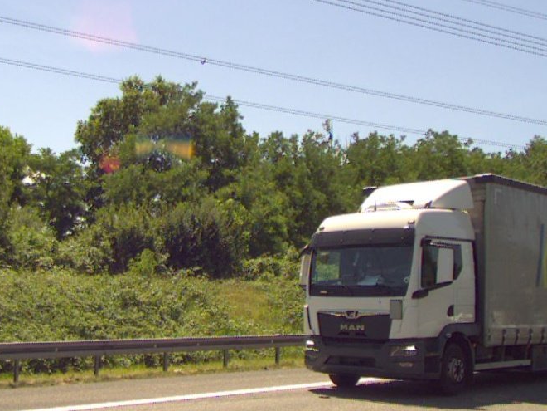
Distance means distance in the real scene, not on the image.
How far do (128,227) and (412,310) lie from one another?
699 inches

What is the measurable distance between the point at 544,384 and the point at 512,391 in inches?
65.9

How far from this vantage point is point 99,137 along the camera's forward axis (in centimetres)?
6298

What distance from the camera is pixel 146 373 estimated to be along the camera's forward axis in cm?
1645

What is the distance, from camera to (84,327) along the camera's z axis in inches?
768

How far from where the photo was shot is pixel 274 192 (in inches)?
2452

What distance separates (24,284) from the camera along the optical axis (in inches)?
804

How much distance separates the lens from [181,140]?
57200 millimetres

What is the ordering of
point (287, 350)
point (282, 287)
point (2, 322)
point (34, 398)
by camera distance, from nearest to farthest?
point (34, 398) → point (2, 322) → point (287, 350) → point (282, 287)

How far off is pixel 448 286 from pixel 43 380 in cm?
722

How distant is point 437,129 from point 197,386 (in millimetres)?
59143

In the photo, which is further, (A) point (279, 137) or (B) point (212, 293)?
(A) point (279, 137)

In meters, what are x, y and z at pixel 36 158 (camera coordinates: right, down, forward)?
(-16.00, -3.20, 54.69)

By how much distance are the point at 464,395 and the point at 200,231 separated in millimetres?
20039

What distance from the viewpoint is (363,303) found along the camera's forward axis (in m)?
14.5

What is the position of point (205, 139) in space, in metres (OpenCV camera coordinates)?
(-4.72, -4.29, 57.38)

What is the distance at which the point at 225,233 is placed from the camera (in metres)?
33.6

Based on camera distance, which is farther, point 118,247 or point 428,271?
point 118,247

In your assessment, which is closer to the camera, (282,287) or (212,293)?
(212,293)

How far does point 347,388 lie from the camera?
47.8 feet

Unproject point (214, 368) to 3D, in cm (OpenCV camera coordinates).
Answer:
(-128, 342, 1800)

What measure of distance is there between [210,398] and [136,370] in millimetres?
4562

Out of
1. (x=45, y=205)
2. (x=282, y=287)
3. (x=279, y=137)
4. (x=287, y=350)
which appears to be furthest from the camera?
(x=279, y=137)
